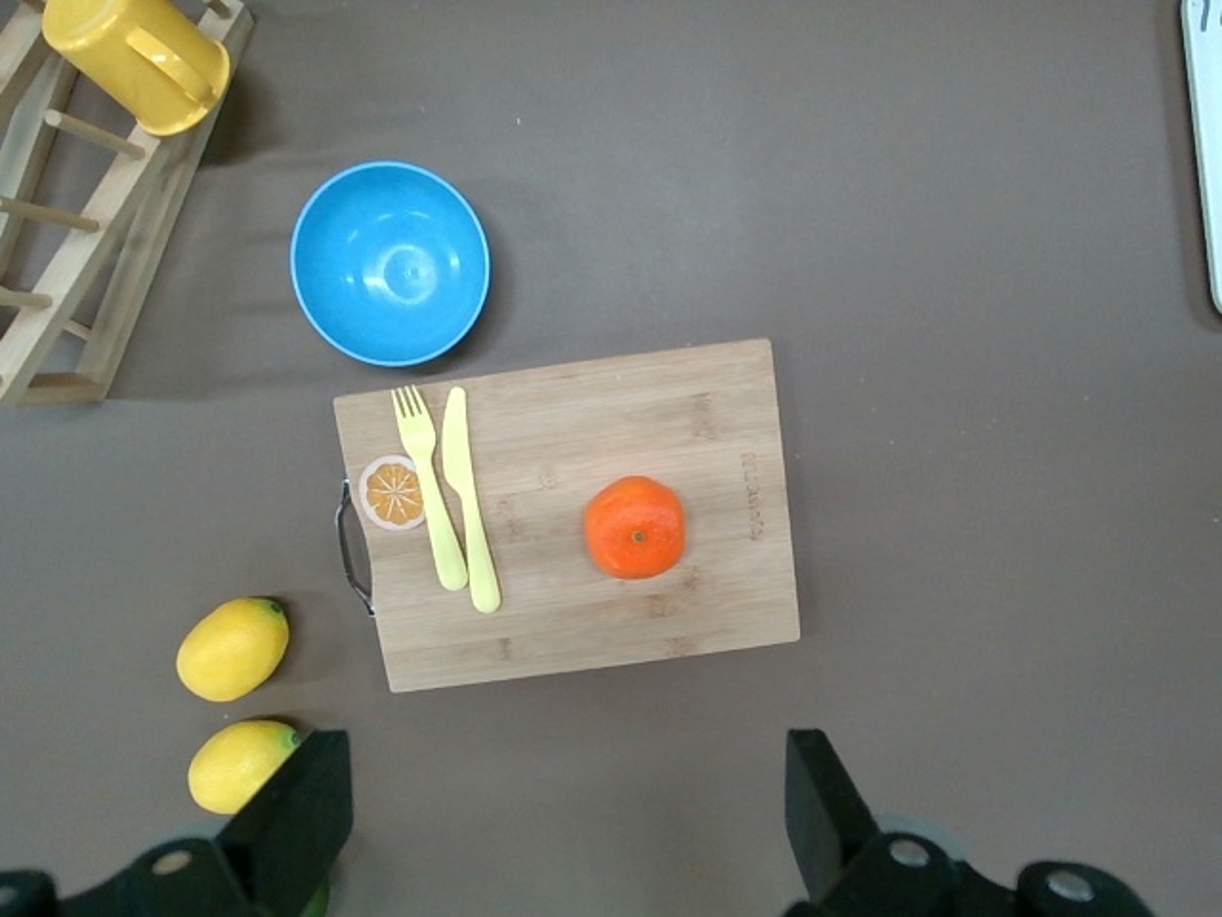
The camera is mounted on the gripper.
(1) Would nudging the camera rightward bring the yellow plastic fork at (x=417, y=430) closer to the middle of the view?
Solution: no
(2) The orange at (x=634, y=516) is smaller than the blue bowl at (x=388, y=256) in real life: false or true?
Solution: true
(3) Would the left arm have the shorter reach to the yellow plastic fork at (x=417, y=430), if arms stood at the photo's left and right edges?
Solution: yes
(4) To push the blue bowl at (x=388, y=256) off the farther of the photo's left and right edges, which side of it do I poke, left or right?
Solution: left
